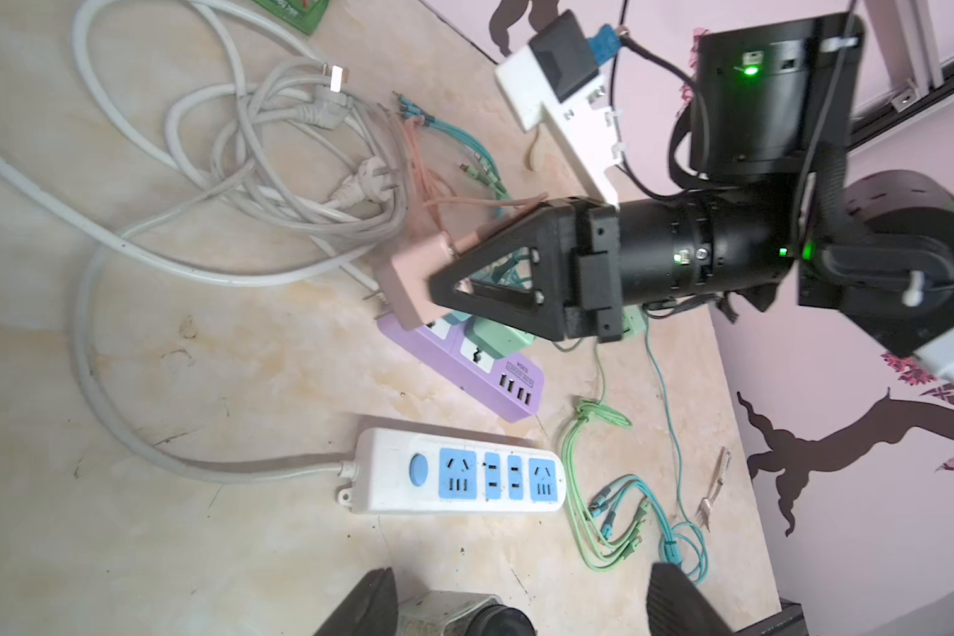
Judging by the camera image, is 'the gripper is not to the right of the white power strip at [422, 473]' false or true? False
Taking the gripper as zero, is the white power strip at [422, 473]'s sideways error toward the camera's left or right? Left
